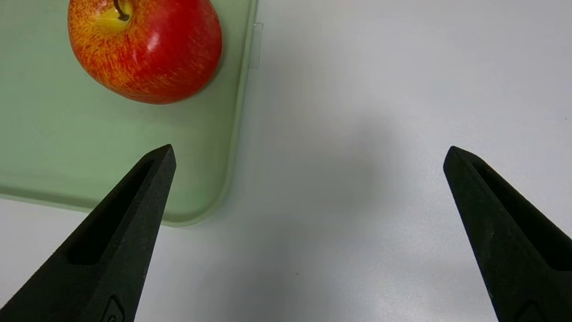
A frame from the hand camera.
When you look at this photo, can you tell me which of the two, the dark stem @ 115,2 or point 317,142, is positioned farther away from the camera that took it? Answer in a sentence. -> Point 317,142 is farther.
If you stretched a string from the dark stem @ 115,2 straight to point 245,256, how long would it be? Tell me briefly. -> 16.0 cm or so.
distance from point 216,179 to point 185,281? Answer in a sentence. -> I get 7.0 cm.
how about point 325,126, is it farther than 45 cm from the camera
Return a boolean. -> False
